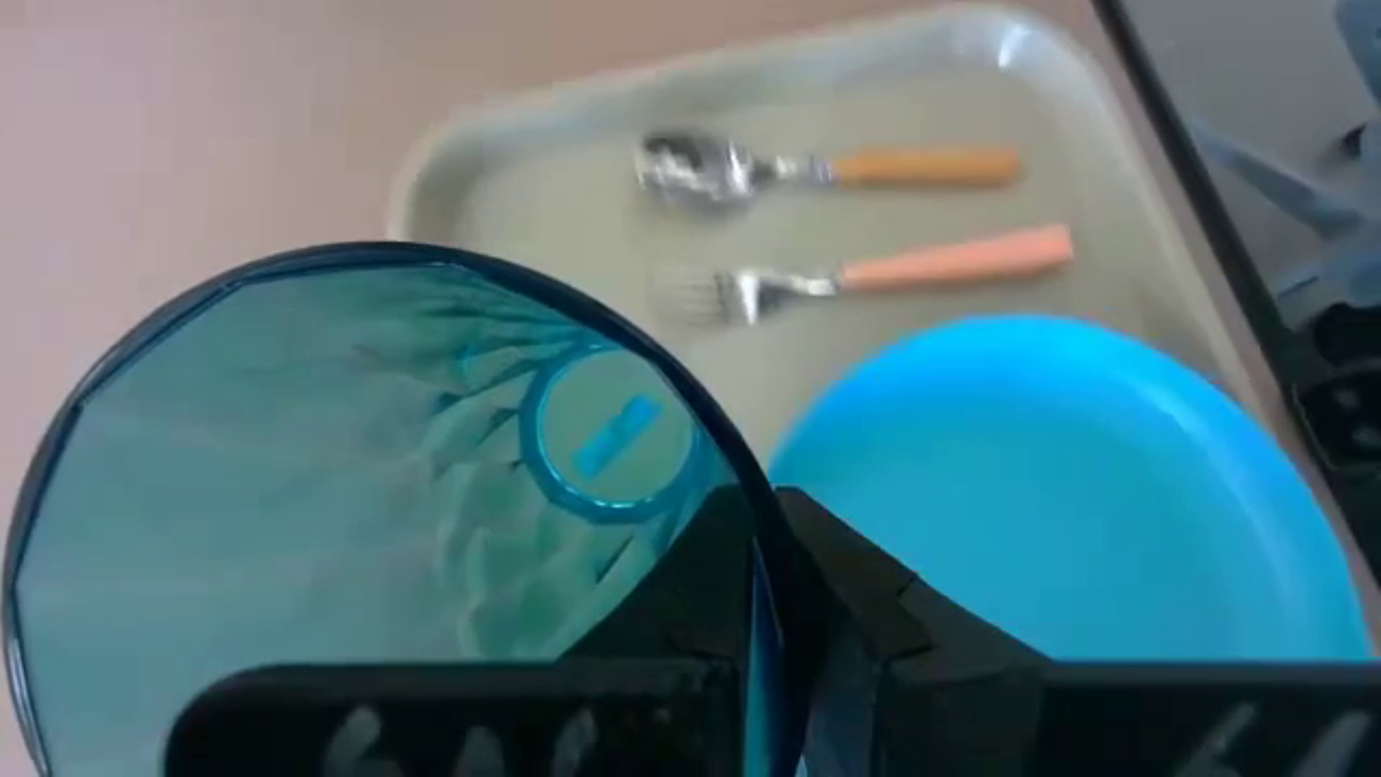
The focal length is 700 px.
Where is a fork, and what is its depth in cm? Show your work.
Position in the image: (713, 294)
Opposite edges: (662, 301), (1072, 256)
Size in pixels = sqrt((1072 - 662)^2 + (301 - 256)^2) = 412 px
Physical size: about 17.6 cm
Distance = focal length * physical size / size in pixels = 700 * 17.6 / 412 = 29.9 cm
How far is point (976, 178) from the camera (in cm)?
30.7
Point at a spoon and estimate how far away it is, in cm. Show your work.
Position in the image: (698, 169)
Opposite edges: (634, 167), (1001, 184)
Size in pixels = sqrt((1001 - 634)^2 + (184 - 167)^2) = 367 px
Physical size: about 16.3 cm
Distance = focal length * physical size / size in pixels = 700 * 16.3 / 367 = 31.1 cm
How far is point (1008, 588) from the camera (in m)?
0.277
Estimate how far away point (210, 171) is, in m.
0.297
